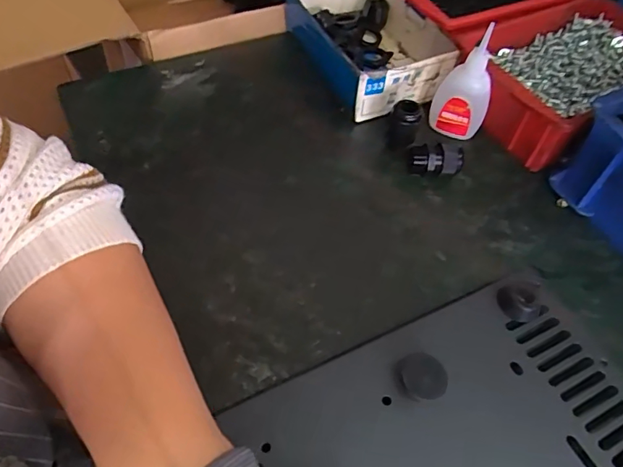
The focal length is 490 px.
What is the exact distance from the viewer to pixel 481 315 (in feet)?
1.047

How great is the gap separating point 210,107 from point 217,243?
0.142 m

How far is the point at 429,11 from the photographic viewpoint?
45.0cm

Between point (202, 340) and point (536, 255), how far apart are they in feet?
0.825

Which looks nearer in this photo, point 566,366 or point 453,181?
point 566,366

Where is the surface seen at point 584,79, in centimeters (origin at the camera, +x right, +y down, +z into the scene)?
(26.3, -14.9, 47.1)

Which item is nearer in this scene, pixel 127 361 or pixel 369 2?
pixel 127 361

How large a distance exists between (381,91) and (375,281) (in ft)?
0.573

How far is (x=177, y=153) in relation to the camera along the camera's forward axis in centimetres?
39.9

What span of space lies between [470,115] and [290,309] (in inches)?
9.10

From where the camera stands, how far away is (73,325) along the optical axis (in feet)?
0.758

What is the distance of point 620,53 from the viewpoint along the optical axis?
0.478m

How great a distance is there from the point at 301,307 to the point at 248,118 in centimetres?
19.2

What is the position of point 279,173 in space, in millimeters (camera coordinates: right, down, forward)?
(-26, -48, 398)

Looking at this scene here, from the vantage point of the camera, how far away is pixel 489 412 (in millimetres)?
284

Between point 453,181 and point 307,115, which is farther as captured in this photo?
point 307,115

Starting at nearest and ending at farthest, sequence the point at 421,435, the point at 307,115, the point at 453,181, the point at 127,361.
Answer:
the point at 127,361 < the point at 421,435 < the point at 453,181 < the point at 307,115

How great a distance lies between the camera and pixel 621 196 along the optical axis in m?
0.360

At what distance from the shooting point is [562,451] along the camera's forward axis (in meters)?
0.273

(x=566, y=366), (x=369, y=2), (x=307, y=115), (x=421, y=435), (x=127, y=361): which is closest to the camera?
(x=127, y=361)

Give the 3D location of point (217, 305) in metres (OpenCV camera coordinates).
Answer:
(-0.062, 0.048, 0.326)

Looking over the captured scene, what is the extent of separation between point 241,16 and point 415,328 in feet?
1.173

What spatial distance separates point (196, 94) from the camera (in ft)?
1.447
